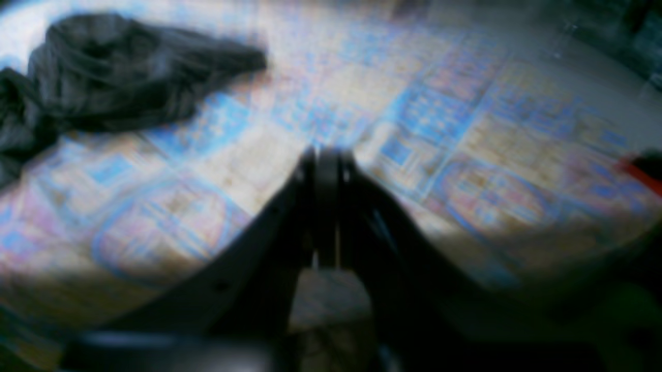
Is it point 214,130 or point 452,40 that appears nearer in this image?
point 214,130

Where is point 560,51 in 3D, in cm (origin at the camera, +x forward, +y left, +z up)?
(47.8, -39.1, 23.0)

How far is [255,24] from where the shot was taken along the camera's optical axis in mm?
521

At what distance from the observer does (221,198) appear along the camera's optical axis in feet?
0.730

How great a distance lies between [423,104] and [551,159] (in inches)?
5.52

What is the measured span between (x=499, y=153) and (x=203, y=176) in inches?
10.81

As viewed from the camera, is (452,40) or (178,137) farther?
(452,40)

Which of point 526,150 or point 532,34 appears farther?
point 532,34

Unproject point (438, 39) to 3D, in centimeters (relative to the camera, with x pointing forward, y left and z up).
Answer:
(49.7, -18.9, 26.0)

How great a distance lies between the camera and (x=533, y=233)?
220 mm

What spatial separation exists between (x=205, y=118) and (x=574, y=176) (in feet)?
1.188

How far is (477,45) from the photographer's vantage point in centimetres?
48.2

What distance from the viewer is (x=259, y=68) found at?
384mm

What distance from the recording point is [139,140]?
0.268 metres

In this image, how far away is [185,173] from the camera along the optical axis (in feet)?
0.786

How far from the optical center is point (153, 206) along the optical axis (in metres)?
0.214

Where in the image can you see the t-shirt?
[114,72]

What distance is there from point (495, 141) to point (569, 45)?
0.399m
